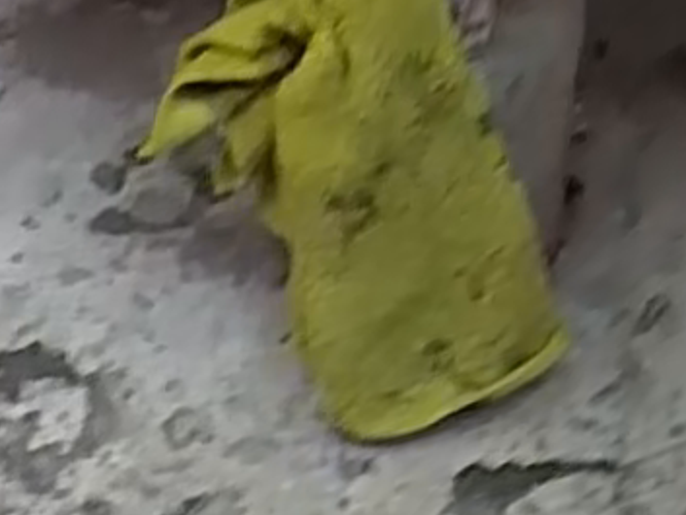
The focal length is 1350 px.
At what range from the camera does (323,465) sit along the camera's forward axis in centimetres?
68.1

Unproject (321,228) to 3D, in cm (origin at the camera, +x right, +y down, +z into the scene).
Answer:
(-0.9, -1.2, 58.4)

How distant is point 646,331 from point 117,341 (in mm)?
288

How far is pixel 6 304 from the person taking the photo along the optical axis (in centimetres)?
75.3

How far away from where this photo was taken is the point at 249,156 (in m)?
0.617

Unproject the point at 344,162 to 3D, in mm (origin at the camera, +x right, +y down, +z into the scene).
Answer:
(1, -39, 557)

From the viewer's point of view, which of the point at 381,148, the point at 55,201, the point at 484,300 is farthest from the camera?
the point at 55,201

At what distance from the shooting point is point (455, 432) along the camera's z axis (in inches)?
27.26

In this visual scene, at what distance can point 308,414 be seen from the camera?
0.704m

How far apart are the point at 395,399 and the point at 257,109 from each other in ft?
0.524

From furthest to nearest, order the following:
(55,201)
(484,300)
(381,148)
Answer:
(55,201) > (484,300) > (381,148)

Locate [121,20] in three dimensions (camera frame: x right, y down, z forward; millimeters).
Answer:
(-147, -157, 901)

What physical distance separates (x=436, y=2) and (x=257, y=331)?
0.248 meters

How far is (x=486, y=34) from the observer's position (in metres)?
0.592

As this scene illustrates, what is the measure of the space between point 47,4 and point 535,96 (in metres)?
0.440

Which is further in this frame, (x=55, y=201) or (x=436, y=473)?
(x=55, y=201)

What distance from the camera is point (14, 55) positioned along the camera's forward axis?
0.908 m

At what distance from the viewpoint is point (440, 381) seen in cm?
66.1

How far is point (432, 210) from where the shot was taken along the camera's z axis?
1.924 ft

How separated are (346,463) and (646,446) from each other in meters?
0.153

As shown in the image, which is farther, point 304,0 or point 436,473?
point 436,473

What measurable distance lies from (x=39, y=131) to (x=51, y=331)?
164 millimetres

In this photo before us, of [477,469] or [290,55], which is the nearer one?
[290,55]
